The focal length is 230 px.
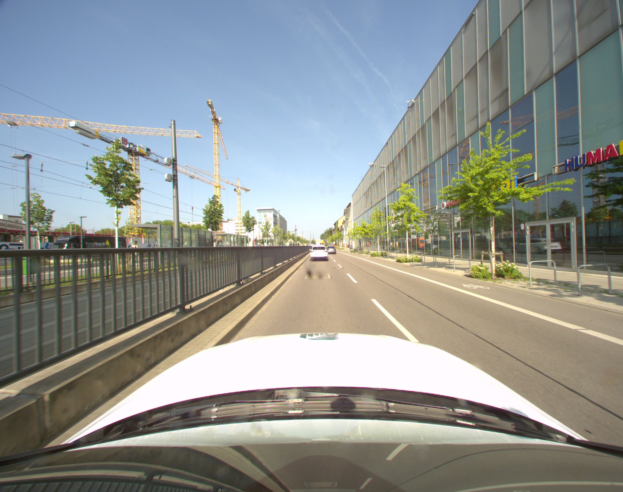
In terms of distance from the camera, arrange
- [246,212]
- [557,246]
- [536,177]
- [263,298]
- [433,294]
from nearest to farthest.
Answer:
[263,298] → [433,294] → [536,177] → [557,246] → [246,212]

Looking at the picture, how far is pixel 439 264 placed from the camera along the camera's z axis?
16.3 meters

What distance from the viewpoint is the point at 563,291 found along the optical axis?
22.9 ft

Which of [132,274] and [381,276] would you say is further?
[381,276]

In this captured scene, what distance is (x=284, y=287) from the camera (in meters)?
8.43

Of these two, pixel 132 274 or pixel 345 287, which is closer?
pixel 132 274

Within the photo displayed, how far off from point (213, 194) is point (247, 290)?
1697cm

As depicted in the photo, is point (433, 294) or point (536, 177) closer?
point (433, 294)

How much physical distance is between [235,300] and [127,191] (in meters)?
8.82

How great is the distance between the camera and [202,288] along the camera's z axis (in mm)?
4234

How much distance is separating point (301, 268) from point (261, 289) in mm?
8306

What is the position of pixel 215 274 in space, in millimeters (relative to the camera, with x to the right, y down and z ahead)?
(-2072, 610, 4817)

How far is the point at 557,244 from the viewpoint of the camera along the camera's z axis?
21827mm

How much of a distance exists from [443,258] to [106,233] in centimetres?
6203

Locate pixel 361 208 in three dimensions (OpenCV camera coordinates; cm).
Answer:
(1192, -931, 6154)

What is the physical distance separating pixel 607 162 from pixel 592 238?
52.9 feet

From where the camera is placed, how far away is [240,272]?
6307 millimetres

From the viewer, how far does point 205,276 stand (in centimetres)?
438

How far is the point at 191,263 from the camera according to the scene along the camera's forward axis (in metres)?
3.94

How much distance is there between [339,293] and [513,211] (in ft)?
41.9

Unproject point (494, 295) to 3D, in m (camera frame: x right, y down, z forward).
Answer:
(5.27, 1.48, 6.86)

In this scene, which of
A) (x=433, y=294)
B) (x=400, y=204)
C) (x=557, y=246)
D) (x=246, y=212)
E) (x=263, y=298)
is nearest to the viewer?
(x=263, y=298)

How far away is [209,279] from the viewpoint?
4.55 metres
